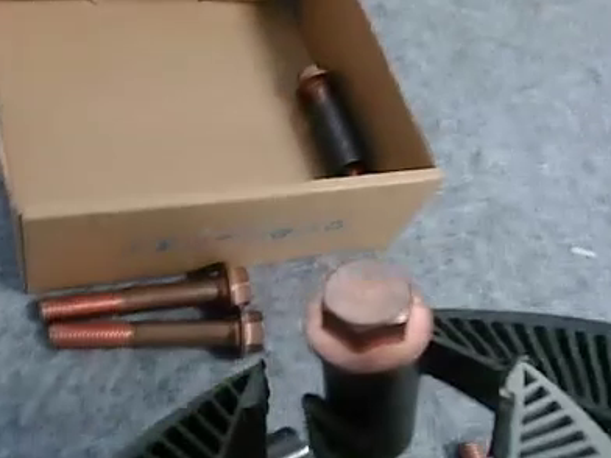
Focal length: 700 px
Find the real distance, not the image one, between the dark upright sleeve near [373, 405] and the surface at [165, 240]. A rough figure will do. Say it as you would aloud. Thirteen centimetres.
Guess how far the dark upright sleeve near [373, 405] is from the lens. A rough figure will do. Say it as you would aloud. Thirteen centimetres.
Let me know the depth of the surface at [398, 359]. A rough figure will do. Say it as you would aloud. Twelve centimetres.
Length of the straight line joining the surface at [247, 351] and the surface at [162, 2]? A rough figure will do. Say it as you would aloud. Eighteen centimetres.
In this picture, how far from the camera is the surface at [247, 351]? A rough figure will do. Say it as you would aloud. Twenty-five centimetres.
